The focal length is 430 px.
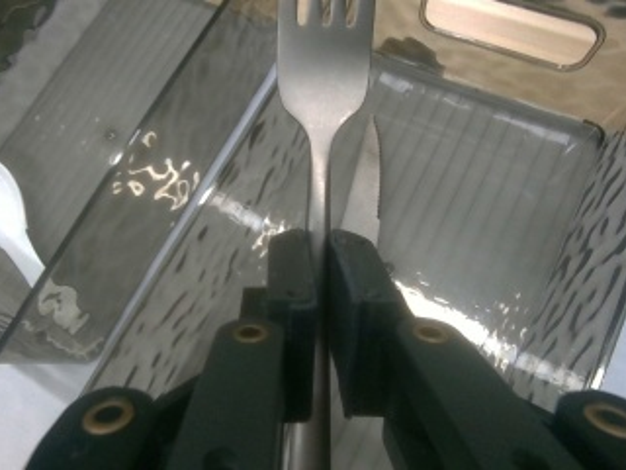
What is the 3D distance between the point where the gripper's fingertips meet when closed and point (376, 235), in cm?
13.3

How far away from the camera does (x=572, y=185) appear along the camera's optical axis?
242 millimetres

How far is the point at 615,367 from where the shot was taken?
22.0cm

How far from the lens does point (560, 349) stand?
17.8 cm

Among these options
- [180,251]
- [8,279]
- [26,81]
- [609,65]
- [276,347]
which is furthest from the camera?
[26,81]

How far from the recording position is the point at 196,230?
6.91 inches

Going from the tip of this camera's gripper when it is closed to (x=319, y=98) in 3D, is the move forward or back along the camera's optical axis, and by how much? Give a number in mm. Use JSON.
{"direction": "back", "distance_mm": 19}

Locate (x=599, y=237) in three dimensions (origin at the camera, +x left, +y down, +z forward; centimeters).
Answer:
(-12.4, 0.1, 19.4)

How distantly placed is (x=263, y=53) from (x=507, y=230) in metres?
0.175

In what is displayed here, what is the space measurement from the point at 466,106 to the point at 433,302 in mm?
120

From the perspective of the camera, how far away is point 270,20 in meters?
0.250

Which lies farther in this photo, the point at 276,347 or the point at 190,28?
the point at 190,28

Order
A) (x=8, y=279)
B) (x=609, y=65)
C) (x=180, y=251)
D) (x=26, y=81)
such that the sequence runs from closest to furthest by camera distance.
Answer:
(x=180, y=251)
(x=609, y=65)
(x=8, y=279)
(x=26, y=81)

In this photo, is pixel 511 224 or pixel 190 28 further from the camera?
pixel 190 28

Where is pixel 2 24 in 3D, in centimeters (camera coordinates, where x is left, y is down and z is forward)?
(19.3, -13.1, 24.9)

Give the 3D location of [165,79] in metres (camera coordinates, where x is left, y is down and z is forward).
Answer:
(0.101, -0.106, 0.283)

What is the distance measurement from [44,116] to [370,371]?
0.307 meters

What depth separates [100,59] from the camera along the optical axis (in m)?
0.294

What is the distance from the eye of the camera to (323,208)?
94mm

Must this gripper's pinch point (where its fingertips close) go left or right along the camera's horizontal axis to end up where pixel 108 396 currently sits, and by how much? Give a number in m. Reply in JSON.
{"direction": "left", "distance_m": 0.028}

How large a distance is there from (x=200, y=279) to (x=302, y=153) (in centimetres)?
10.0

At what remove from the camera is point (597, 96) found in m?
0.235

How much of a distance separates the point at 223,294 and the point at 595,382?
0.168 meters

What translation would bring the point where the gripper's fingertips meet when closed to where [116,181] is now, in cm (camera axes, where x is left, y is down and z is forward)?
(8.8, -3.1, 7.1)

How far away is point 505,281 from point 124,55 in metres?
0.286

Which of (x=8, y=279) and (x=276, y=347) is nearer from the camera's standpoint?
(x=276, y=347)

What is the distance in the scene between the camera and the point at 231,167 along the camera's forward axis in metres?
0.180
